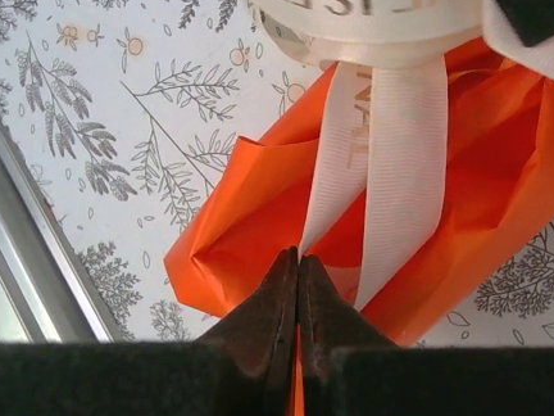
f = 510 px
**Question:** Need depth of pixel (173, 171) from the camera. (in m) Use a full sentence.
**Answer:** Seen from the camera, pixel (173, 171) lies at a depth of 0.239 meters.

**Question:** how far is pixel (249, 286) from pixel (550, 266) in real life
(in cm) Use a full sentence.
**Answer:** Measured point to point, pixel (550, 266) and pixel (249, 286) are 11.1 centimeters apart.

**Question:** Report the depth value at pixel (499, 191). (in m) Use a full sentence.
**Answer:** From the viewpoint of this photo, pixel (499, 191) is 0.136 meters away.

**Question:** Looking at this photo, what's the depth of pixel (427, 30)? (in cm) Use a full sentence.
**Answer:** Relative to the camera, pixel (427, 30) sits at a depth of 11.7 centimeters.

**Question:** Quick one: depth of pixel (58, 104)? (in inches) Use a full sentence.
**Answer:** Pixel (58, 104) has a depth from the camera of 10.5 inches.

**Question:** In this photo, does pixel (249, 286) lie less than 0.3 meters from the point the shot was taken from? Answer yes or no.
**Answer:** Yes.

